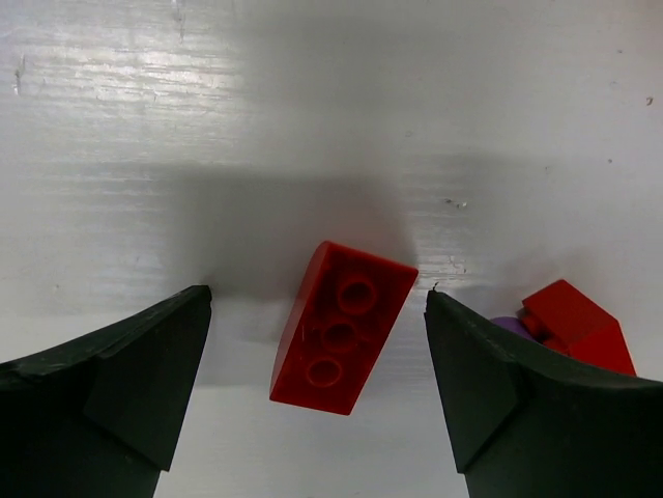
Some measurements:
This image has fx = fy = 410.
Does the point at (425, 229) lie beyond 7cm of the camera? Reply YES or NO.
YES

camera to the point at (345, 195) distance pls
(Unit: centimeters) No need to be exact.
14cm

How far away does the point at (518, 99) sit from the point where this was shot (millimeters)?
137mm

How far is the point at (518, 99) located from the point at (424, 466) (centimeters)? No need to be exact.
17cm

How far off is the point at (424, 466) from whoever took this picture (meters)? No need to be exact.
0.20m

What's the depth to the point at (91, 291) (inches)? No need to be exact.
6in

